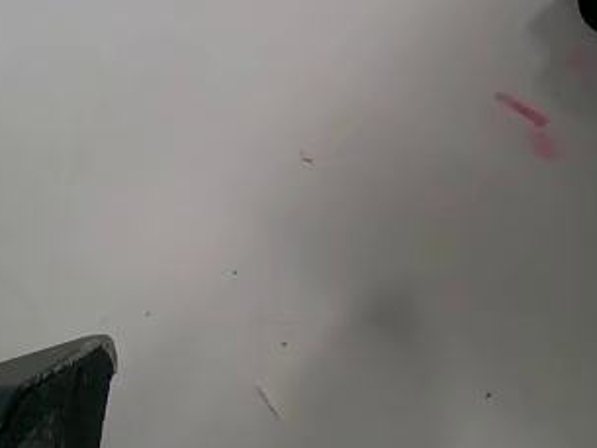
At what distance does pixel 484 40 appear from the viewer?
19.3 cm

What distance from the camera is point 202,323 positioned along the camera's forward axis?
0.151 metres

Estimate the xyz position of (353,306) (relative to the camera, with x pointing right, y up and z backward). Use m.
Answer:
(0.011, -0.017, -0.154)

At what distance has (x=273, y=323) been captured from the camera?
0.151 metres

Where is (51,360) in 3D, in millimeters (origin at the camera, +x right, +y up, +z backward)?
(-28, -15, -85)

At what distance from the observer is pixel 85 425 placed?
3.55 inches

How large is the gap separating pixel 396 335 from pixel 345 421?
20 mm

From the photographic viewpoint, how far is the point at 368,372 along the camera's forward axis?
0.479 feet

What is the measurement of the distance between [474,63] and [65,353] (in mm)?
132

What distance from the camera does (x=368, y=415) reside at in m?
0.141

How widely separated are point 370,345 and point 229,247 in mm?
36

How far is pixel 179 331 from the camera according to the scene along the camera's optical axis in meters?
0.150

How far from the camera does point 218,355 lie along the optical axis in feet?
0.483

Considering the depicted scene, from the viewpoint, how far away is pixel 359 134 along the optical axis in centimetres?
17.6

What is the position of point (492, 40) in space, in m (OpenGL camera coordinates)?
(0.047, 0.045, -0.193)
